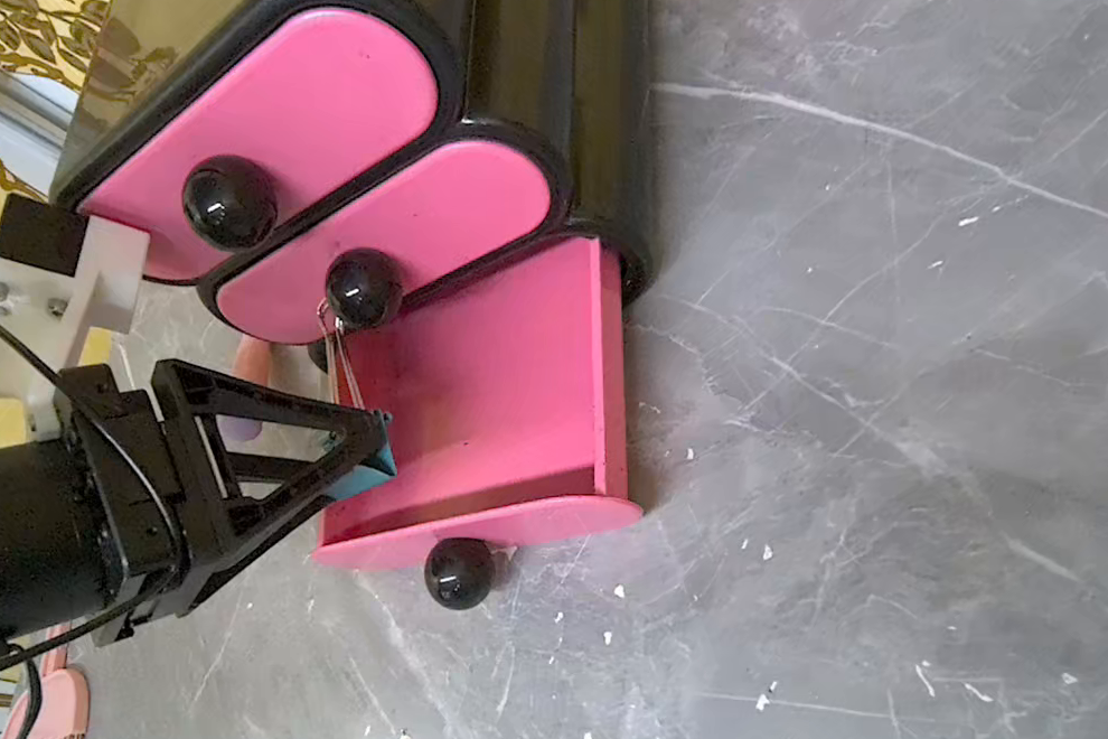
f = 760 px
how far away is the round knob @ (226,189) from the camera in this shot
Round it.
Estimated at 0.26 metres.
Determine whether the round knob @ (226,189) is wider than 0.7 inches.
Yes
